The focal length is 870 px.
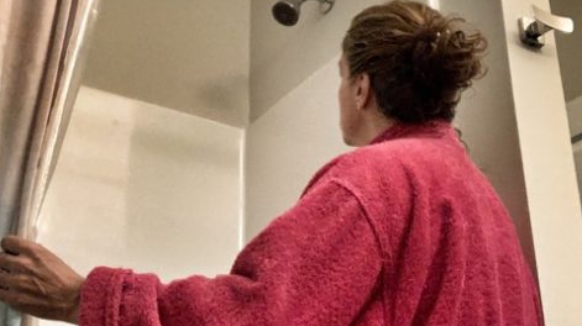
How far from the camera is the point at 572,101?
1.95 m

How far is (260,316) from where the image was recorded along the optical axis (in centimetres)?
86

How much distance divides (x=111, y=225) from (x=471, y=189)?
0.92 metres

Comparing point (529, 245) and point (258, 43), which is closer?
point (529, 245)

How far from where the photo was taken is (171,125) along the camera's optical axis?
1906 millimetres

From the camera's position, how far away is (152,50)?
1.94 m

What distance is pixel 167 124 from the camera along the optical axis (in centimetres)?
190

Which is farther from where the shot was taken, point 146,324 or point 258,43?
point 258,43

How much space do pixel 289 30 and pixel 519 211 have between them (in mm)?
898

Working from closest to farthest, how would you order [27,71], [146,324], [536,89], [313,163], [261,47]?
[146,324] → [27,71] → [536,89] → [313,163] → [261,47]

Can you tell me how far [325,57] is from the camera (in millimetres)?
1797

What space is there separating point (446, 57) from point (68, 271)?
0.54 m

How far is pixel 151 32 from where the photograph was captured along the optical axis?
1959 mm

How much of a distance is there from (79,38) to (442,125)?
482 mm

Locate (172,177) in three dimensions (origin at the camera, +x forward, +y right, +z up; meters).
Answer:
(1.87, -0.26, -0.03)

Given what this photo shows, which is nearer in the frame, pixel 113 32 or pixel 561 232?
pixel 561 232

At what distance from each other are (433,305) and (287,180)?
2.97 feet

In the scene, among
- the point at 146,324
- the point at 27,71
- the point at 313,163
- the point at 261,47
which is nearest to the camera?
the point at 146,324

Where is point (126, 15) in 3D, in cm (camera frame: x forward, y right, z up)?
(194, -37, 33)

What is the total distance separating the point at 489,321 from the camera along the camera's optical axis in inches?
37.6

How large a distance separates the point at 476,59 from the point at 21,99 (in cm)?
58

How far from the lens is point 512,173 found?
1.22m

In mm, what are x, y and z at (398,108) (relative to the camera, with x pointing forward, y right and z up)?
(1142, 140, 72)
